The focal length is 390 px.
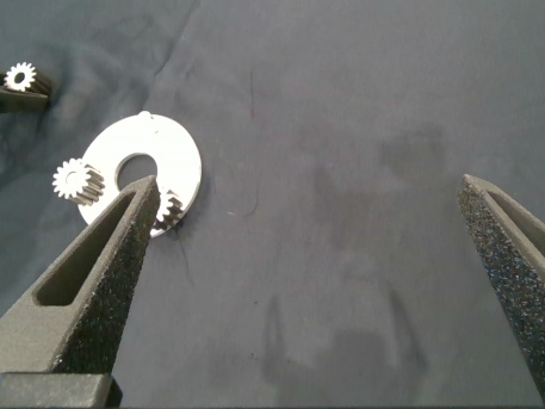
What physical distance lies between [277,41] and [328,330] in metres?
0.307

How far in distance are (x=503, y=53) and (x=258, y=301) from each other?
0.336 m

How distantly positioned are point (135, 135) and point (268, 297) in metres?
0.224

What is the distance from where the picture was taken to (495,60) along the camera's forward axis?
374mm

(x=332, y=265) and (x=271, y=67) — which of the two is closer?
(x=332, y=265)

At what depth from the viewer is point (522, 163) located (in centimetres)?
34.3

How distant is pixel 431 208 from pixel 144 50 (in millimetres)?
364

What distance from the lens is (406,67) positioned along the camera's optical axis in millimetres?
389

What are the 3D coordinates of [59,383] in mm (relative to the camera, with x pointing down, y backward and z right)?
(30, -64, -36)

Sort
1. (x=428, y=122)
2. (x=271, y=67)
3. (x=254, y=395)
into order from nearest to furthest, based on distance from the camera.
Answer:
1. (x=254, y=395)
2. (x=428, y=122)
3. (x=271, y=67)

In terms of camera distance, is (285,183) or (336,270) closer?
(336,270)

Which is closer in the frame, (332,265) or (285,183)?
(332,265)

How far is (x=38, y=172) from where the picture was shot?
1.431ft

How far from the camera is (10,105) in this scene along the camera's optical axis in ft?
1.360

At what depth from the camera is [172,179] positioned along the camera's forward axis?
0.395m

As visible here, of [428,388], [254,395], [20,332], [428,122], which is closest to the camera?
[20,332]

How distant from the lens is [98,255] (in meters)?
0.092

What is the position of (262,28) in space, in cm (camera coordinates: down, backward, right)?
(-19.8, -43.4, -1.1)

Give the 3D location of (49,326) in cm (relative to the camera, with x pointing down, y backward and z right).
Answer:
(2.3, -7.3, -4.2)

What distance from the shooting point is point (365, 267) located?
1.126ft

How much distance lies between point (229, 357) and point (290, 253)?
0.107m

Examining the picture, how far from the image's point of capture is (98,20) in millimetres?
485
